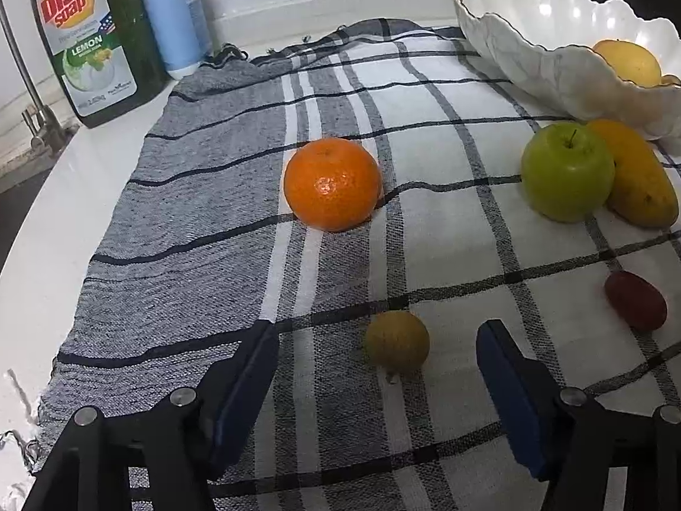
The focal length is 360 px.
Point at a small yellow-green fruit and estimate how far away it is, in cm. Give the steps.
Location: (398, 342)
Edges: (364, 351), (429, 335)
Span in pixels = √((429 − 364)² + (351 − 335)²) = 67 px
Actual span ≈ 2.3 cm
Distance from the camera = focal length × actual span ÷ span in pixels = 360 × 2.3 ÷ 67 = 12.4 cm
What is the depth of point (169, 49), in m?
0.30
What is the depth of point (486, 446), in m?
0.11
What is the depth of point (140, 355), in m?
0.13
